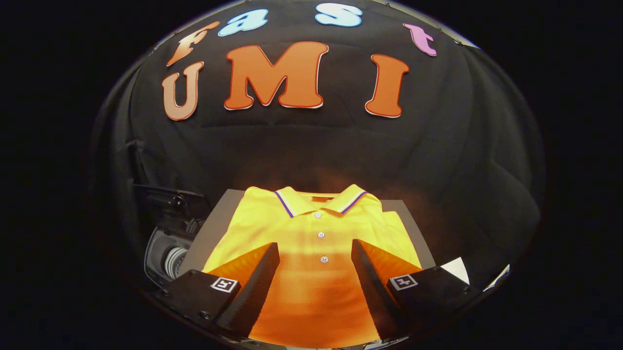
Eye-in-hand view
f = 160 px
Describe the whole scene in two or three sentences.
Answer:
A wide, round-edged view shows a yellow polo shirt laid out on a grey surface, with two dark gripper fingers reaching over it. Behind it hangs a black cloth backdrop with colourful letters spelling "Fast UMI". Some dark equipment sits off to the left.
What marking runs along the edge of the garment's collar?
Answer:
A thin dark blue or purple stripe runs along the collar's edge.
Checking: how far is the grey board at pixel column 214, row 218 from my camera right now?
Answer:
263 mm.
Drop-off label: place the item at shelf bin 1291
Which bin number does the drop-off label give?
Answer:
Bin 1291
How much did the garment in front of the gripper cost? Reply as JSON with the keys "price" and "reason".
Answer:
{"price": null, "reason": "The photo doesn't show what the garment cost."}
